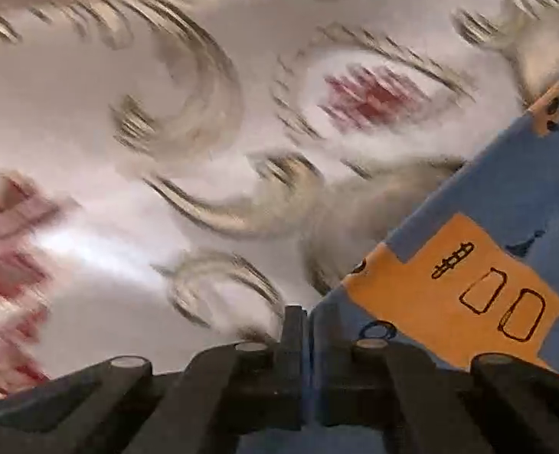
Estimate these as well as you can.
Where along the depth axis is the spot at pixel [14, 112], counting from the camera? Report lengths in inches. about 10 in
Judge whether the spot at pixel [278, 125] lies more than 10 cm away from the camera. yes
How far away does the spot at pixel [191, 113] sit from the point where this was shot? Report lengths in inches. about 9 in
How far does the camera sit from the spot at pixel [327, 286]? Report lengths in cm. about 19 cm
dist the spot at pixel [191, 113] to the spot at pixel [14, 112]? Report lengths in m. about 0.09 m
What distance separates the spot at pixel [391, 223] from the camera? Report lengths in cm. about 19 cm
